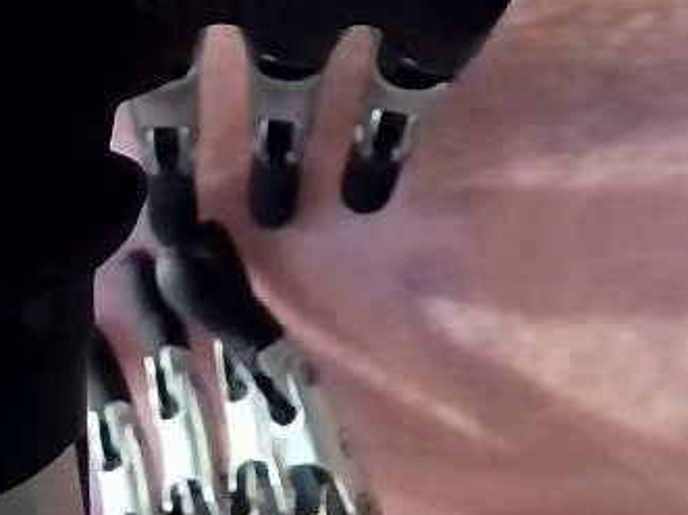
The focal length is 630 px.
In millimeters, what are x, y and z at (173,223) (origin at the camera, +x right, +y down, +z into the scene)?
(-45, -9, 162)

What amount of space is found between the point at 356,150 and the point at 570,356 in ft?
0.284

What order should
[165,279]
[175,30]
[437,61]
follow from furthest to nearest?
1. [165,279]
2. [437,61]
3. [175,30]

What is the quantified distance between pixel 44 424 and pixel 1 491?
0.40 inches

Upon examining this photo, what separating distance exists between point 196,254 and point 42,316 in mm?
101

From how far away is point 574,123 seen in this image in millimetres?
177

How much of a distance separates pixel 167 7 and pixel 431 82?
0.240ft

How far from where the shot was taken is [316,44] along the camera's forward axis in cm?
9.3

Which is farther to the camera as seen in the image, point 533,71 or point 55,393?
point 533,71

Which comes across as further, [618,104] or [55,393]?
[618,104]

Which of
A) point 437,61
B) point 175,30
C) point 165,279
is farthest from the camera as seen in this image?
point 165,279

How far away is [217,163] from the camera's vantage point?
16.9 cm

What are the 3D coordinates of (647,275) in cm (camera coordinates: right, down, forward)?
(8.4, 0.5, 18.2)

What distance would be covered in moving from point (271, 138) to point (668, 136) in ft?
0.342

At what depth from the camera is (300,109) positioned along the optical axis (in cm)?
14.3

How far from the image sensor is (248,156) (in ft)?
0.593

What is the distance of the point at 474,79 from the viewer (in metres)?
0.177

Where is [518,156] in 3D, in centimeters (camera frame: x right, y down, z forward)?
(4.7, -2.7, 17.9)

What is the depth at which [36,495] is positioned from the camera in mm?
74

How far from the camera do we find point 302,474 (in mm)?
169

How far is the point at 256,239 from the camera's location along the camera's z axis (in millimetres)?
176

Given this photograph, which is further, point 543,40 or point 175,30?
point 543,40

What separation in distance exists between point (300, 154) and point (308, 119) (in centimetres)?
1.8
